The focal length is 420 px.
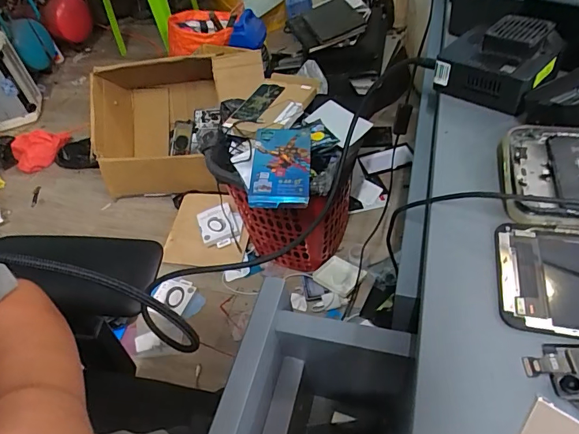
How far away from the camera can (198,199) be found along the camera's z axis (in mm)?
1363

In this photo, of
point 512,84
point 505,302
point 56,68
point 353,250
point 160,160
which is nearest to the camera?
point 505,302

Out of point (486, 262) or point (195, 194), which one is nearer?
point (486, 262)

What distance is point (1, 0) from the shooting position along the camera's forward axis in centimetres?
200.0

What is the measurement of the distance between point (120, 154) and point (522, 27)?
1.229 meters

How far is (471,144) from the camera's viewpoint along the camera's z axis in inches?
13.48

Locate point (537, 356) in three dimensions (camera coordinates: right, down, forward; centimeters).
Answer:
(12.5, 7.1, 22.2)

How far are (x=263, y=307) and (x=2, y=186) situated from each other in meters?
1.652

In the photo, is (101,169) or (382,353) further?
(101,169)

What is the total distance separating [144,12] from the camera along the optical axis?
2507 mm

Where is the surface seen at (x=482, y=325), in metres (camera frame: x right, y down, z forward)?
(0.104, 0.059, 0.236)

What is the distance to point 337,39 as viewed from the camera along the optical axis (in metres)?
1.374

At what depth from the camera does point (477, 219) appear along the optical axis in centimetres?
28.2

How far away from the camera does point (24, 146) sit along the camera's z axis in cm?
160.8

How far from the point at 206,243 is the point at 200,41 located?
93.0 centimetres

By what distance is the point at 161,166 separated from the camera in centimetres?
133.4

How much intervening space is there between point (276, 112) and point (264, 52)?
77.3 centimetres

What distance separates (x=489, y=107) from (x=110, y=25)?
8.483 feet

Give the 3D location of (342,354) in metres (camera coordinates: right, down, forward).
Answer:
(0.037, 0.099, 0.308)

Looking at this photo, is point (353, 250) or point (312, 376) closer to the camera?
point (312, 376)

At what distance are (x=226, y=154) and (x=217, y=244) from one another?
0.326 m

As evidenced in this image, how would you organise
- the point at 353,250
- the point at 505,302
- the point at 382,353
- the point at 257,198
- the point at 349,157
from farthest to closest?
1. the point at 353,250
2. the point at 349,157
3. the point at 257,198
4. the point at 382,353
5. the point at 505,302

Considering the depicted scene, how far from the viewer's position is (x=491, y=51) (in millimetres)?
349
